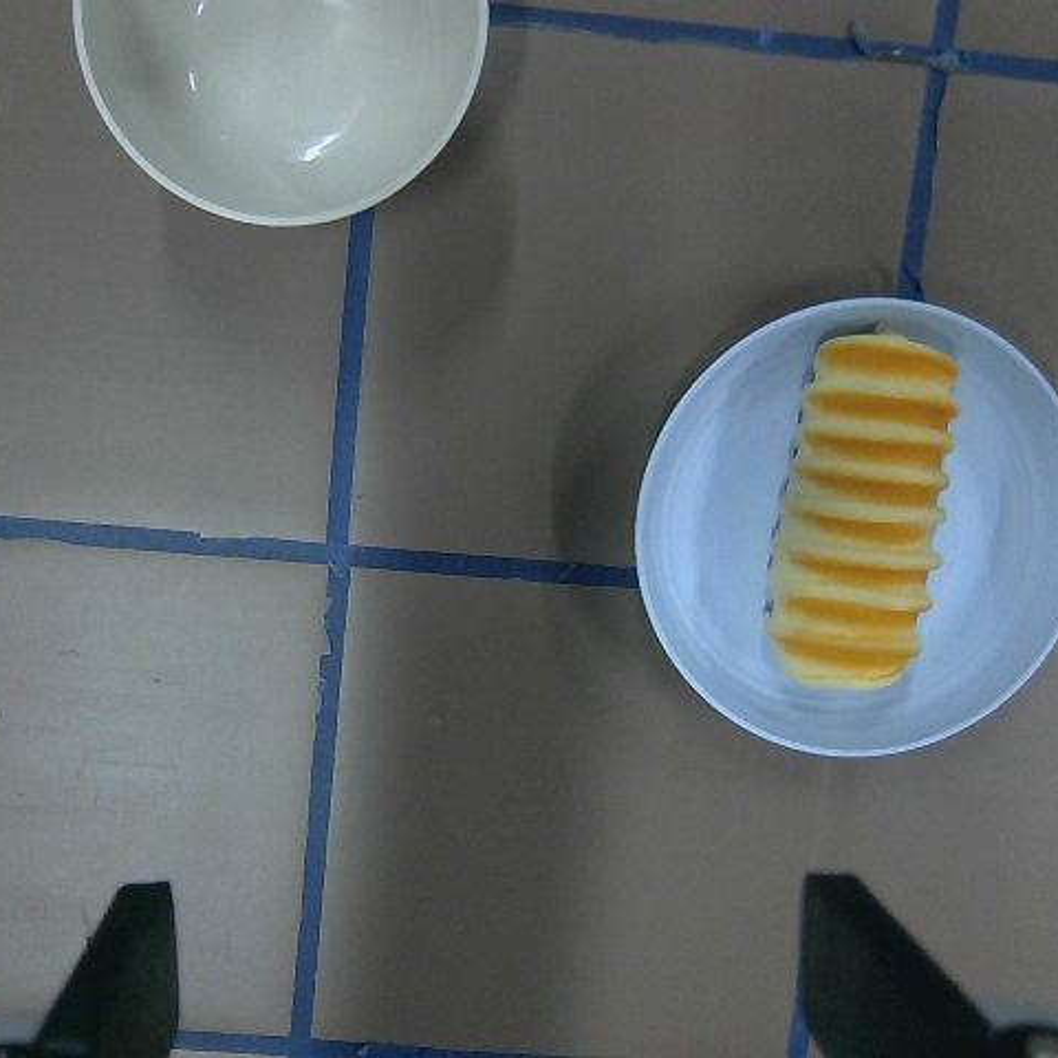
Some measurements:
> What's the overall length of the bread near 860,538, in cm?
15.0 centimetres
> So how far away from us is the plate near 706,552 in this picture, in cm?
46.8 centimetres
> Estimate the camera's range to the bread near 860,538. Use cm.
42.5 centimetres
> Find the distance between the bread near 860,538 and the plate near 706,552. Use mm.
67 millimetres
